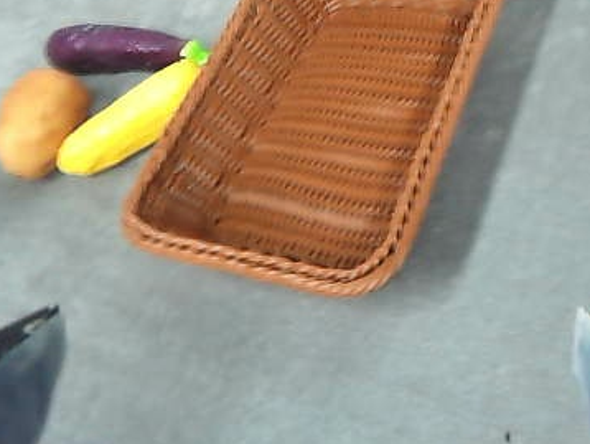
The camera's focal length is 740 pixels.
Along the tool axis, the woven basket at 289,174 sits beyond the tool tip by 14.4 inches.
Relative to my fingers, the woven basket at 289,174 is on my left.
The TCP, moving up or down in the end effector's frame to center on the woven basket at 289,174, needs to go 4.2 inches down.
